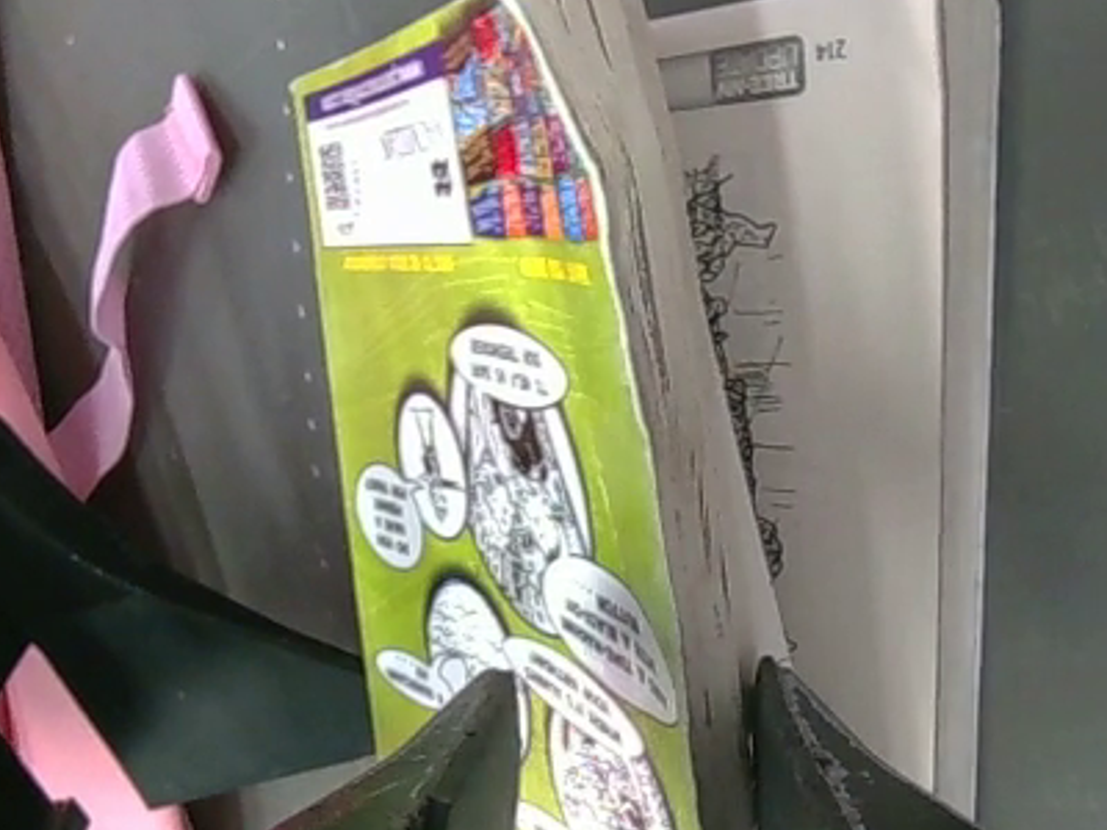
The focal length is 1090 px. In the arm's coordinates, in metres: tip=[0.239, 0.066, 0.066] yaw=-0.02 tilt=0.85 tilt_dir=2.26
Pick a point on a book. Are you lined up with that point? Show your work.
Book: at (471, 507)
Spot straight below the gripper: (652, 682)
Offset right in the image ≈ -0.043 m
Offset up in the image ≈ 0.016 m
Image right, in the arm's axes = (cos(yaw), sin(yaw)) = (cos(-0.02), sin(-0.02)) = (1.000, -0.020)
Image up, in the arm's axes = (-sin(yaw), cos(yaw)) = (0.020, 1.000)
Move = offset right × image right + offset up × image up = -0.043 × (1.000, -0.020) + 0.016 × (0.020, 1.000) = (-0.043, 0.017) m
Goal = tip + move = (0.239, 0.066) + (-0.043, 0.017) = (0.196, 0.083) m
Length of the move = √((-0.043)² + 0.017²) = 0.046 m
Lined up (within 0.02 m)? 0.046 ≥ 0.02, so no
